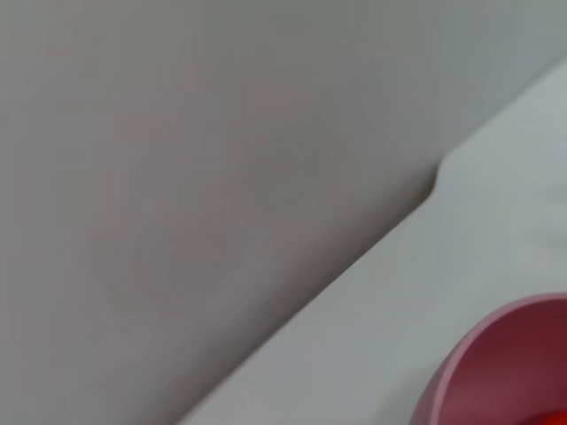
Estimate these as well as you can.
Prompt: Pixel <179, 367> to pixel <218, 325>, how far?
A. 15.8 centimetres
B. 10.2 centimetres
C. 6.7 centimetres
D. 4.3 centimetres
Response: D

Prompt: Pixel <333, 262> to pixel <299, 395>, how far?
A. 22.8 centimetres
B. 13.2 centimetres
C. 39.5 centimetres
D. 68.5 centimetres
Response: B

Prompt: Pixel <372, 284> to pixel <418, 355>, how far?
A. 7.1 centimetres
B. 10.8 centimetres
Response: A

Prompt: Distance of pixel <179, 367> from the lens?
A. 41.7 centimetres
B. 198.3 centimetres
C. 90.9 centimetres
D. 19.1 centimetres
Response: A

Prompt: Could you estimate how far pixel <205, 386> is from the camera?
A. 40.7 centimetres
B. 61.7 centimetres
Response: A

